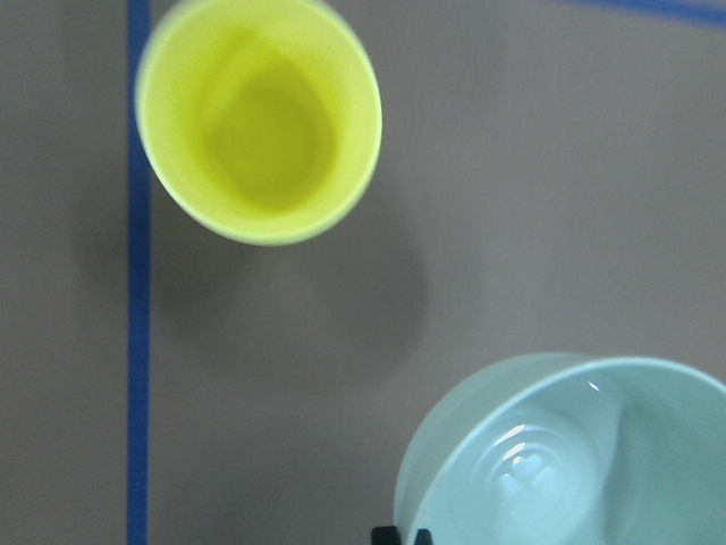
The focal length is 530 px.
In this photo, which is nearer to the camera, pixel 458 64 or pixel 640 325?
pixel 458 64

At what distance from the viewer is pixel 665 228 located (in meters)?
0.297

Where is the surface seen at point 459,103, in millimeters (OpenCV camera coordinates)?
(48, -86, 265)

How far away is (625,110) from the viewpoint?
282 millimetres

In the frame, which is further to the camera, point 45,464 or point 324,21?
point 45,464

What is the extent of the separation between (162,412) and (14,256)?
0.099 metres

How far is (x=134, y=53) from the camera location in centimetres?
23.4

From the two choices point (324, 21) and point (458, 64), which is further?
point (458, 64)

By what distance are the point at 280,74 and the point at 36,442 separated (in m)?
0.208

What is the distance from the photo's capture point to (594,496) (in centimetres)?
20.7

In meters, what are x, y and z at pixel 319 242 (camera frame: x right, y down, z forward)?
(-0.022, -0.017, 0.262)

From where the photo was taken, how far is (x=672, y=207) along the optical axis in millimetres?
296

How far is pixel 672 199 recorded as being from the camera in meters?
0.295

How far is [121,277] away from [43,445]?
0.298 feet

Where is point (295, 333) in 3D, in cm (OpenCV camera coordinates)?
(-3.4, 2.9, 26.7)

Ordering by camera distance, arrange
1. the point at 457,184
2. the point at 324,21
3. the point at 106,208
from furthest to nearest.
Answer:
the point at 457,184 > the point at 106,208 > the point at 324,21

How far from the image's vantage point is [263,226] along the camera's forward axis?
19.7 cm

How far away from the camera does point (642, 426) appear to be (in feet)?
0.645

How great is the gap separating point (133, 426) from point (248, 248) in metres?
0.105

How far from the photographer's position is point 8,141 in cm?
23.1

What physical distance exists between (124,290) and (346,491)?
155 millimetres

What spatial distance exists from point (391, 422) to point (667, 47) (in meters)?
0.249

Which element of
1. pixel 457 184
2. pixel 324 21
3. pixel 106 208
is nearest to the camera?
pixel 324 21
